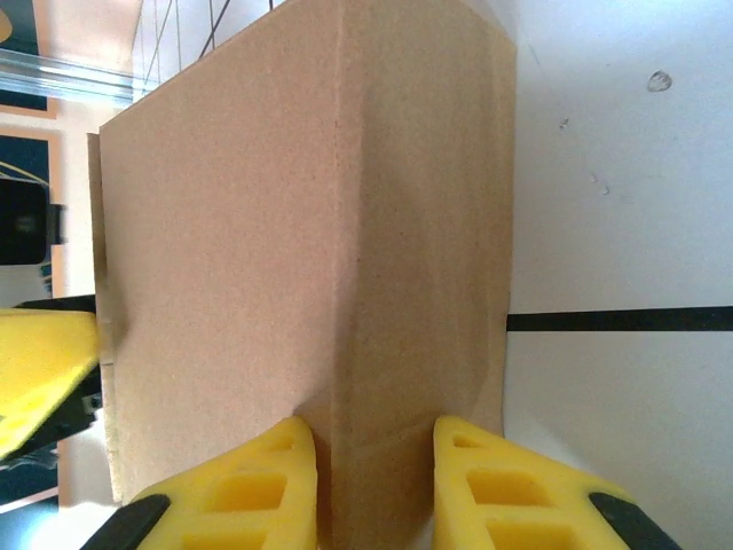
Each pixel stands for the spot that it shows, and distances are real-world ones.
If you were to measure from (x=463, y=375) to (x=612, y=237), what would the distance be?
0.04m

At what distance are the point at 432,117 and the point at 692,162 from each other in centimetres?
4.5

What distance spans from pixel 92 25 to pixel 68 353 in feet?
2.04

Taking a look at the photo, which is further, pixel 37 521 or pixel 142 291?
pixel 37 521

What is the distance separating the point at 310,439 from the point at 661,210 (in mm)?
75

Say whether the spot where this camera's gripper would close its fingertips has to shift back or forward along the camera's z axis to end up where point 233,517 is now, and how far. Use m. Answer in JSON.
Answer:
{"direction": "back", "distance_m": 0.034}

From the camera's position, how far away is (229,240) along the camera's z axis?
0.10 meters

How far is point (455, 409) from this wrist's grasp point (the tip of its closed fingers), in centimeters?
1.8

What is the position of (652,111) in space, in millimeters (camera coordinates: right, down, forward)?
(51, -30, 80)

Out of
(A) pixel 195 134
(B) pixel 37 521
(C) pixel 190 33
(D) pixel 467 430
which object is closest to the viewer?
(D) pixel 467 430

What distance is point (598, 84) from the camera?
3.46 inches

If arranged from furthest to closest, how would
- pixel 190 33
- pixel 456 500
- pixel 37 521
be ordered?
pixel 37 521 → pixel 190 33 → pixel 456 500

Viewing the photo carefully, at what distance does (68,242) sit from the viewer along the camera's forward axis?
0.68 meters

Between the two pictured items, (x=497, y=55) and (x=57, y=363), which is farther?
(x=57, y=363)

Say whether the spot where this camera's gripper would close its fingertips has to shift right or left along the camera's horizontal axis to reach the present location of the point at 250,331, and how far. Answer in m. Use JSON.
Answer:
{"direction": "left", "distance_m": 0.028}

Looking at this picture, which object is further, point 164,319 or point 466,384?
point 164,319

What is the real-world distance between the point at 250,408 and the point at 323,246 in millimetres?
46

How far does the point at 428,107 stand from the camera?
84 mm

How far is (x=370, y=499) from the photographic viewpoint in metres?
0.08

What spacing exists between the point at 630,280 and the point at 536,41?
0.06 metres

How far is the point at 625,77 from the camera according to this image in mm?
84

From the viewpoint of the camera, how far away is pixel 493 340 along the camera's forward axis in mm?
106

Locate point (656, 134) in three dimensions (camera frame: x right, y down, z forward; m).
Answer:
(0.052, -0.026, 0.080)

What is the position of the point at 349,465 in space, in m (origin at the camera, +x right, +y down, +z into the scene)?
(-0.003, 0.032, 0.078)

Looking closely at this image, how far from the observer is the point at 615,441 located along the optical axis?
0.288 feet

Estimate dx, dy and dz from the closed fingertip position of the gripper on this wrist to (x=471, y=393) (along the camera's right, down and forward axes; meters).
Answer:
(0.021, -0.009, 0.007)

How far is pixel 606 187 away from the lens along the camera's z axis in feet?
0.29
